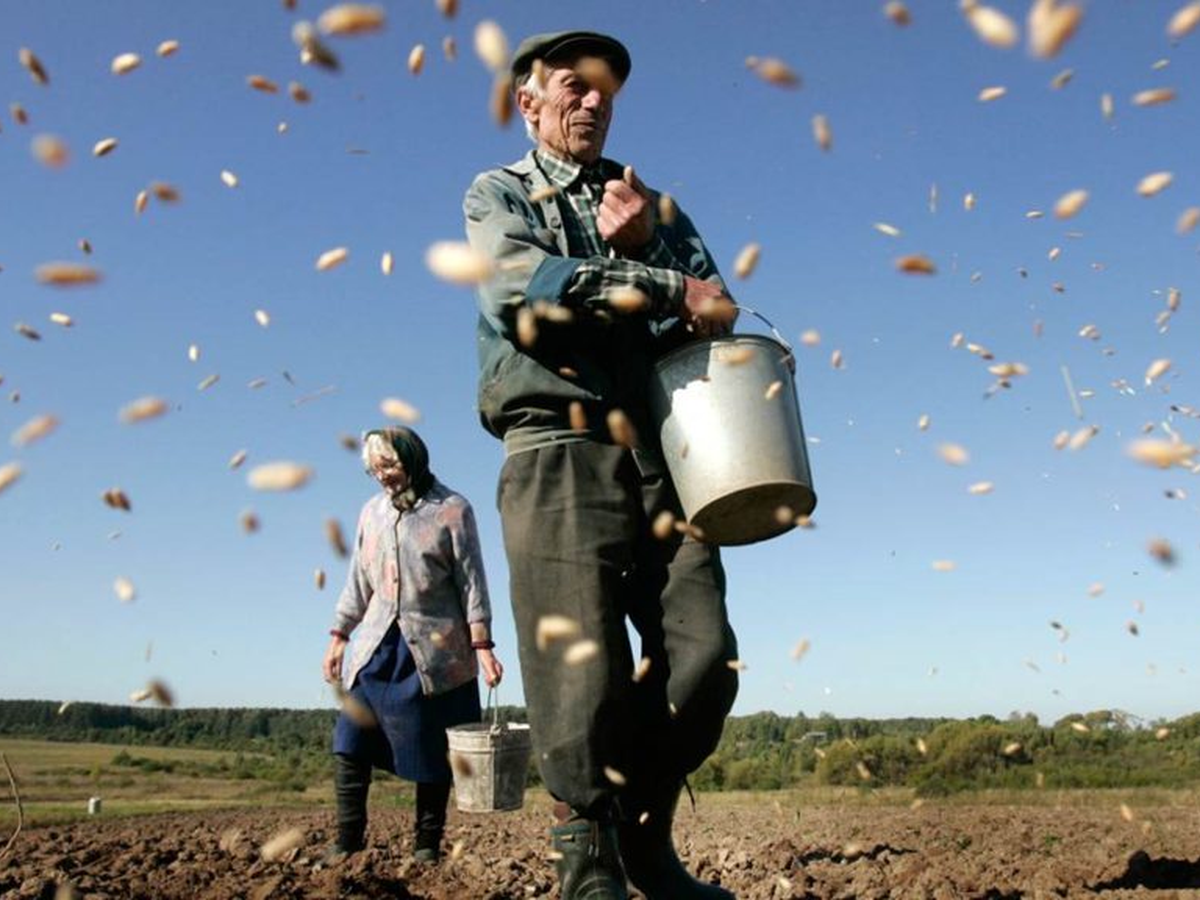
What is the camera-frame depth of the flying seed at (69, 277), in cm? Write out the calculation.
Opposite edges: (35, 275), (102, 275)
Actual span parallel to the image plane ~ 21.8 cm
Apparent span = 102 - 35 = 67 px
Focal length ~ 1040 px
Depth = focal length * actual span / apparent span = 1040 * 21.8 / 67 = 338.4 cm
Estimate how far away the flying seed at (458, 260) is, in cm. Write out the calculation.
Opposite edges: (425, 257), (491, 267)
Actual span parallel to the image plane ~ 17.2 cm
Apparent span = sqrt((491 - 425)**2 + (267 - 257)**2) = 67 px
Depth = focal length * actual span / apparent span = 1040 * 17.2 / 67 = 267.0 cm
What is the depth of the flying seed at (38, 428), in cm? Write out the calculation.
Opposite edges: (12, 441), (57, 417)
Actual span parallel to the image plane ~ 16.8 cm
Apparent span = sqrt((57 - 12)**2 + (441 - 417)**2) = 51 px
Depth = focal length * actual span / apparent span = 1040 * 16.8 / 51 = 342.6 cm
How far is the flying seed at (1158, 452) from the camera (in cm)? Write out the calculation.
Opposite edges: (1127, 451), (1196, 455)
Actual span parallel to the image plane ~ 21.6 cm
Apparent span = sqrt((1196 - 1127)**2 + (455 - 451)**2) = 69 px
Depth = focal length * actual span / apparent span = 1040 * 21.6 / 69 = 325.6 cm
